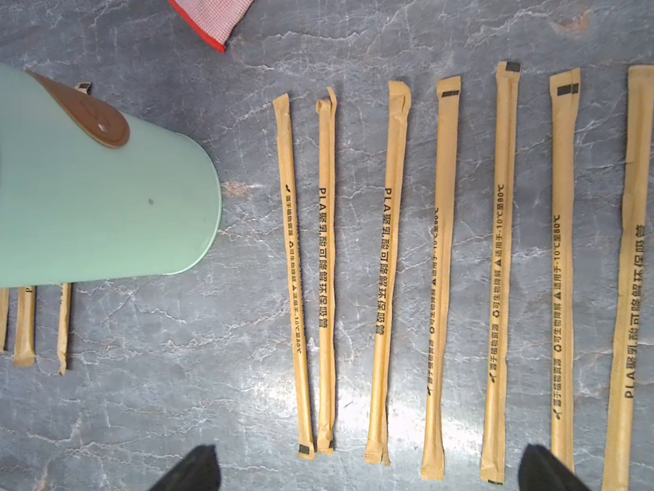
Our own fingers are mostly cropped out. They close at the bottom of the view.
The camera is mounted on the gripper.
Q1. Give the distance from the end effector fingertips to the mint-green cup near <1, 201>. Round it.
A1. The gap is 17 centimetres.

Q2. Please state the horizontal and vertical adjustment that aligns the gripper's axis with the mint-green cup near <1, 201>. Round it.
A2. Move 15 centimetres left and 5 centimetres up.

